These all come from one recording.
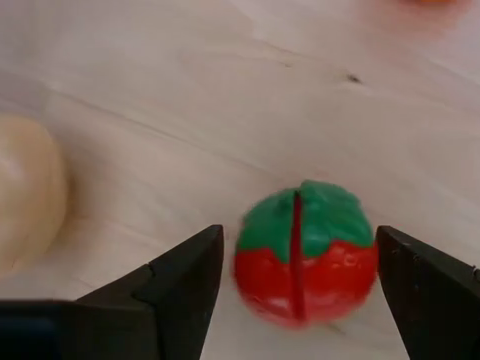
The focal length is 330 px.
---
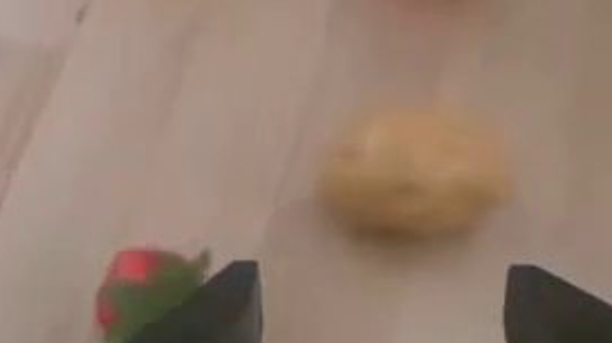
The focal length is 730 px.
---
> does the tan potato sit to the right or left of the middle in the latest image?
right
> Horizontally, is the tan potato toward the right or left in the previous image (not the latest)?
left
